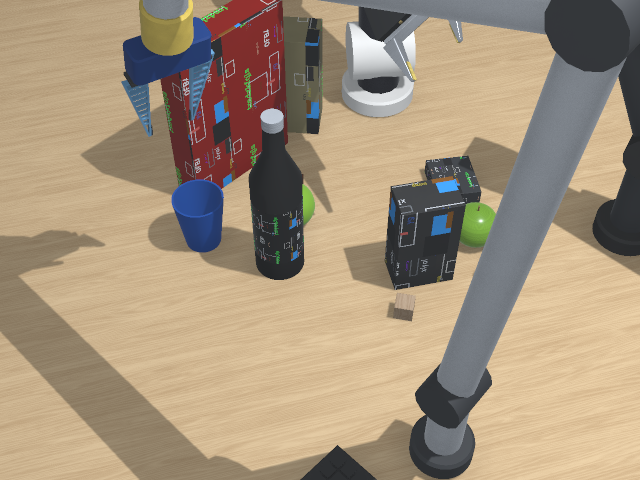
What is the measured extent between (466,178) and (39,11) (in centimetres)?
96.0

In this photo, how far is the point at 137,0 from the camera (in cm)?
187.5

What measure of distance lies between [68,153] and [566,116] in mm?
1091

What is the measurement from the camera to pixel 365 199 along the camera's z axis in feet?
4.94

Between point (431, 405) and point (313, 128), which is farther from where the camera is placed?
point (313, 128)

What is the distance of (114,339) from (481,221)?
0.58m

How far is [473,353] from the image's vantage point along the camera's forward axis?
97.2 cm

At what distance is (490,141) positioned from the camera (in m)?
1.60

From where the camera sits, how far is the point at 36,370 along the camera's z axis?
129.1 cm

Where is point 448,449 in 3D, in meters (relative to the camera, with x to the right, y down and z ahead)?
(0.164, 0.267, 1.153)

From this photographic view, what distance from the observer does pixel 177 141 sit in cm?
142.8

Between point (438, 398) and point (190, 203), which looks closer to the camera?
point (438, 398)

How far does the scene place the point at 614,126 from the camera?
162.2cm

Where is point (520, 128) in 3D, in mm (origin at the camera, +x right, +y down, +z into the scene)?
(358, -199, 1619)

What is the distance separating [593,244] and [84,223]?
32.25 inches

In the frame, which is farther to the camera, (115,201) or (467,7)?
(115,201)

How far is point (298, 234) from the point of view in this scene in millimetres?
1339
